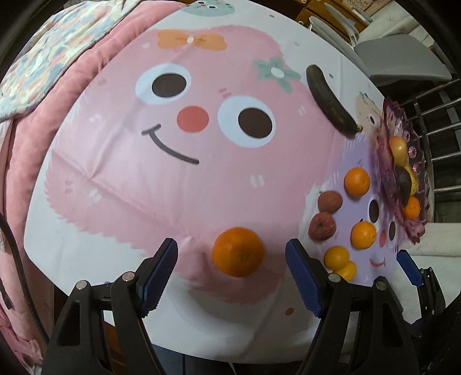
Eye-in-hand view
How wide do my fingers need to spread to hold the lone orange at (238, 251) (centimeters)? I'd put it at 4.5 cm.
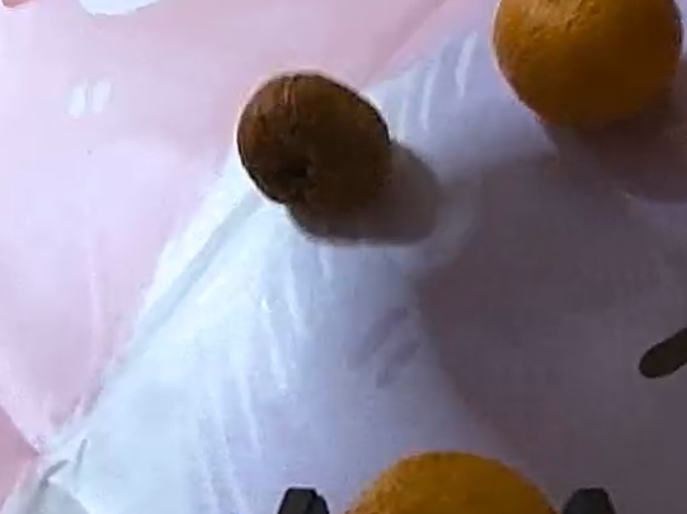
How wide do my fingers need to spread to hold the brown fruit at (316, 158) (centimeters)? I'd put it at 3.5 cm.
